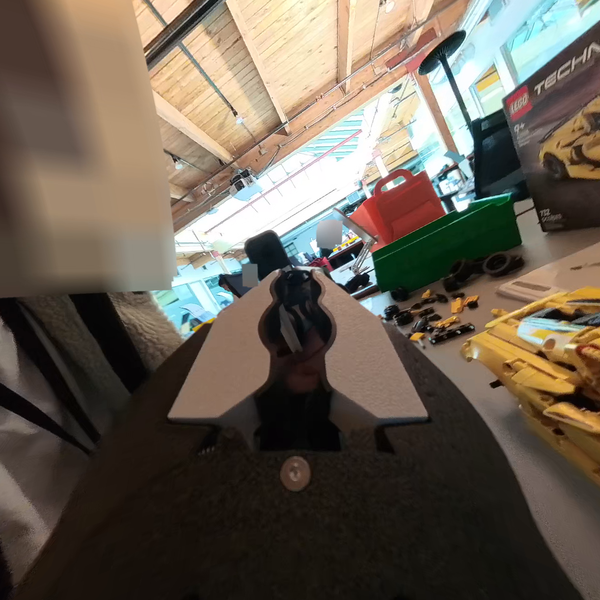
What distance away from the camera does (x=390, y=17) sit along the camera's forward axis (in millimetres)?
3835

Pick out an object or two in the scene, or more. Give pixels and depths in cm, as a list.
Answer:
- yellow car (539, 367): 16.1 cm

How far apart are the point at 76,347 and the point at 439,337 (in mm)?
416

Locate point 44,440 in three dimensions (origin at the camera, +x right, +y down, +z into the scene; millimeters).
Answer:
(-211, 116, 208)

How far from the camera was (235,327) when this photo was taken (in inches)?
3.65

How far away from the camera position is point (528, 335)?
18.0cm

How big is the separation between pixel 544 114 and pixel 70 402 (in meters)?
0.737

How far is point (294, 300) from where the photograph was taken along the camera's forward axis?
0.198 metres

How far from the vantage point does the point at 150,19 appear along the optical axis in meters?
2.305

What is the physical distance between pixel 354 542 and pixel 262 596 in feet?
0.051

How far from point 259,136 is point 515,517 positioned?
5.865 m

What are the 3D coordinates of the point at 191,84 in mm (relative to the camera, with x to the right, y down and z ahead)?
(-1347, -2676, 3122)

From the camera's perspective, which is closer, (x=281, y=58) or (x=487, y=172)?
(x=487, y=172)

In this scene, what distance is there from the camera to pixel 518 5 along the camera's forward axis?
3.772m

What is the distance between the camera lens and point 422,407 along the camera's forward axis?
0.066 m

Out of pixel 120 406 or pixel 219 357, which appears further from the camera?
pixel 120 406

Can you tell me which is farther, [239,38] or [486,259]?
[239,38]

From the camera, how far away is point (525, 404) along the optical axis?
0.166 meters
